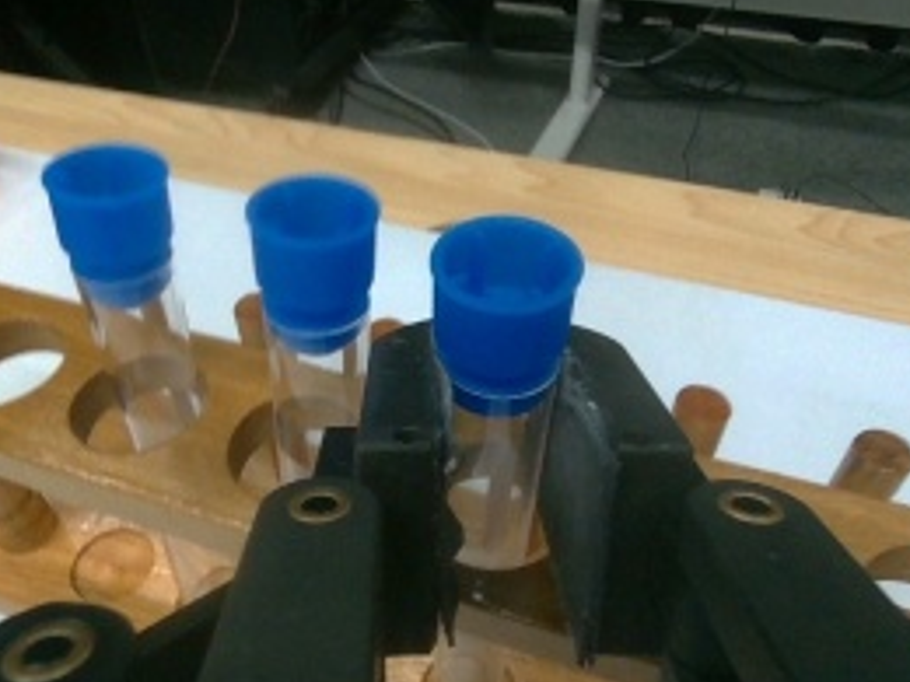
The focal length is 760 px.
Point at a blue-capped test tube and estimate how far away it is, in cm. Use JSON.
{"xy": [309, 215], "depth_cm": 9.6}
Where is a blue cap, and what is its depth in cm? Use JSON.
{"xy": [505, 260], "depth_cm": 7.4}
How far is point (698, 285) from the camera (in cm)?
27.3
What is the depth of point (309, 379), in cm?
9.8
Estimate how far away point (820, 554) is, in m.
0.062
